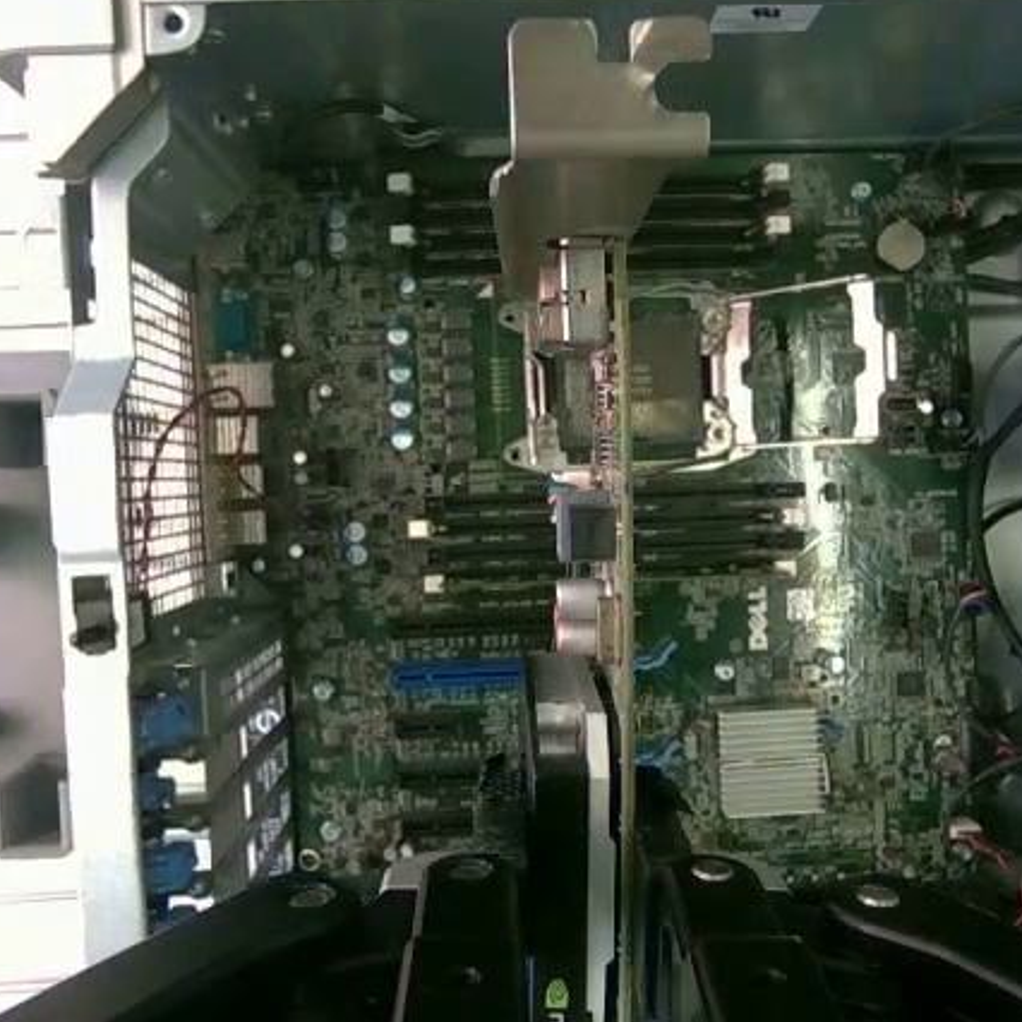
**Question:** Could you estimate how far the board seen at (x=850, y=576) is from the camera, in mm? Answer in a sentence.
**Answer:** The board seen at (x=850, y=576) has a depth from the camera of 391 millimeters.

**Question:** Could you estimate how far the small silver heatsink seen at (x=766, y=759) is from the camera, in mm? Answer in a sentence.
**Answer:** The small silver heatsink seen at (x=766, y=759) has a depth from the camera of 386 millimeters.

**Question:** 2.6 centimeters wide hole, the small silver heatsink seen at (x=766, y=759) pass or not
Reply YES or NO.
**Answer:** NO

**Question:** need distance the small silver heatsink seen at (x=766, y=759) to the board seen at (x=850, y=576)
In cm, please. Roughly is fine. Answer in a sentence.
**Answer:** From the small silver heatsink seen at (x=766, y=759) to the board seen at (x=850, y=576) it is 8 centimeters.

